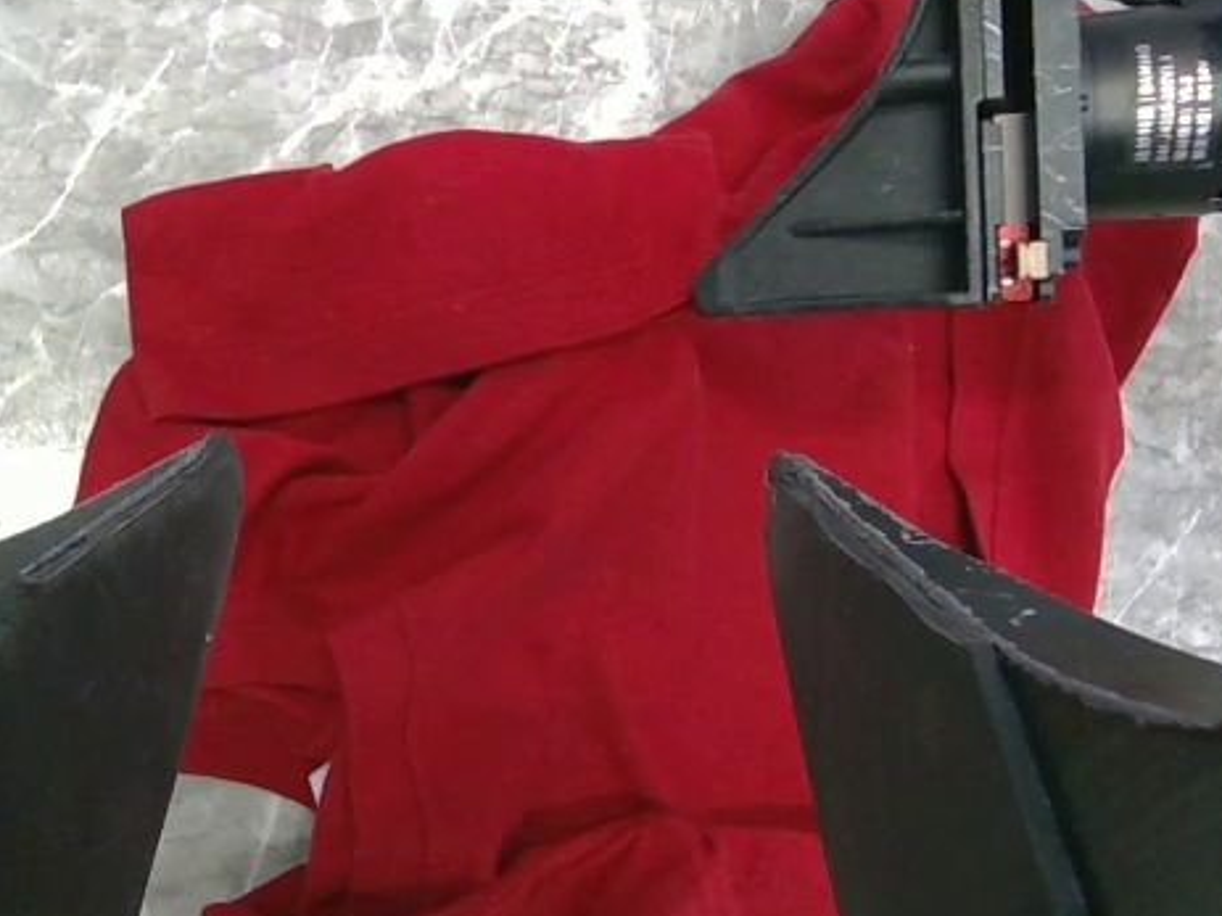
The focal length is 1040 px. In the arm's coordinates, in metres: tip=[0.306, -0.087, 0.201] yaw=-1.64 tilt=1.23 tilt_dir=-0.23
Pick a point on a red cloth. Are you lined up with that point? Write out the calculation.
Red cloth: at (500, 608)
Where the gripper would land if lowered vertically: (283, 574)
Gap right in the picture ≈ 0.060 m
Gap up in the picture ≈ -0.008 m
Picture right, in the arm's axes = (cos(yaw), sin(yaw)) = (cos(-1.64), sin(-1.64)) = (-0.069, -0.998)
Picture up, in the arm's axes = (-sin(yaw), cos(yaw)) = (0.998, -0.069)
Move = gap right × picture right + gap up × picture up = 0.060 × (-0.069, -0.998) + (-0.008) × (0.998, -0.069) = (-0.012, -0.059) m
Goal = tip + move = (0.306, -0.087) + (-0.012, -0.059) = (0.294, -0.146) m
Distance to move = √((-0.012)² + (-0.059)²) = 0.060 m
Lined up (within 0.02 m)? 0.060 ≥ 0.02, so no
